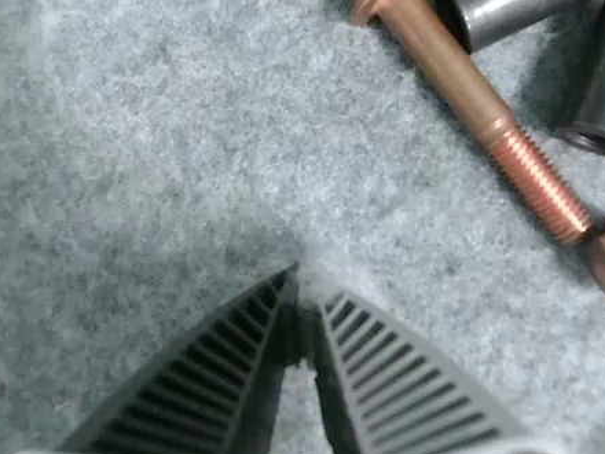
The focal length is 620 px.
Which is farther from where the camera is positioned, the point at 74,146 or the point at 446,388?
the point at 74,146

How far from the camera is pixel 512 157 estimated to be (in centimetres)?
12.7

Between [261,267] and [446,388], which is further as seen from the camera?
[261,267]

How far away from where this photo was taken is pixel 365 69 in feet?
0.453

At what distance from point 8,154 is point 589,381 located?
0.139 m

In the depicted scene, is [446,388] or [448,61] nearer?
[446,388]

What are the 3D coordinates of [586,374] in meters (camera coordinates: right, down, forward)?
(0.060, 0.031, 0.131)

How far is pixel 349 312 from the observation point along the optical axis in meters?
0.115

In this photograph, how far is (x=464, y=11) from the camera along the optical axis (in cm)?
12.2

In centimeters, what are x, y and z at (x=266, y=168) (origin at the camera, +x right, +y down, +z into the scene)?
(-0.8, -1.3, 14.1)

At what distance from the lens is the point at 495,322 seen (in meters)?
0.133

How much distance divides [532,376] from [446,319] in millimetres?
21

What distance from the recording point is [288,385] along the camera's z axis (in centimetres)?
13.9

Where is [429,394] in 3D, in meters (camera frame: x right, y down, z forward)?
(0.018, 0.024, 0.089)

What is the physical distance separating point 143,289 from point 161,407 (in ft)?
0.185

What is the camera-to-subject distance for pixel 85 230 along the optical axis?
146 millimetres

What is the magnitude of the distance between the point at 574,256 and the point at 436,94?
0.046m

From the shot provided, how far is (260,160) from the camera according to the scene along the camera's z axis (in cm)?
14.1

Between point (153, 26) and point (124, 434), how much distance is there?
96 mm

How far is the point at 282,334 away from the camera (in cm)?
11.7

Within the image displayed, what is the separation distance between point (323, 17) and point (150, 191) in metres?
0.056
